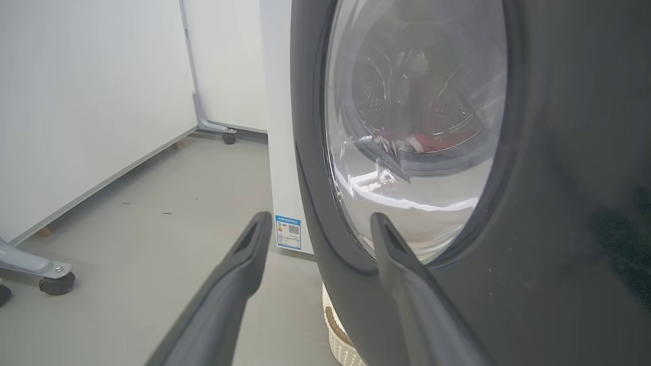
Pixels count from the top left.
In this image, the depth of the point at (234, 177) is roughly 985mm.
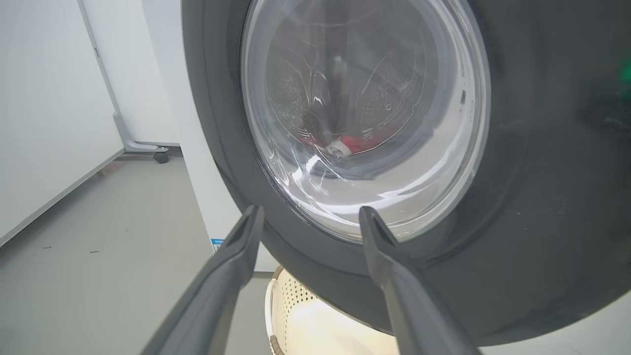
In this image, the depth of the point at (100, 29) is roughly 839mm.
